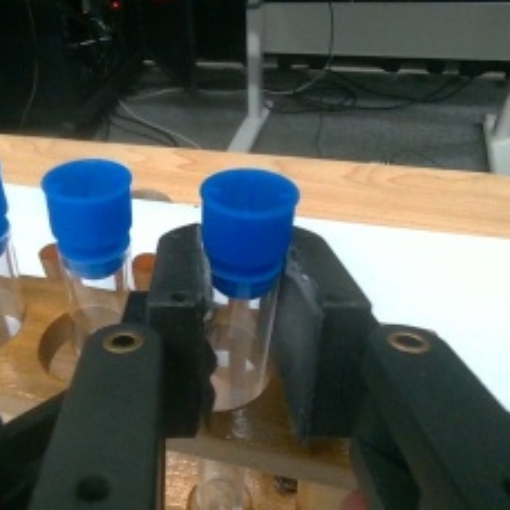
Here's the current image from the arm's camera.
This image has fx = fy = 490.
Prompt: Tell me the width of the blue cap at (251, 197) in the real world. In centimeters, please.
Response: 1.3

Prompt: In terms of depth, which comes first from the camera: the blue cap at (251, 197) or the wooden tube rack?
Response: blue cap

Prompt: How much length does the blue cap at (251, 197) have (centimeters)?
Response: 2.0

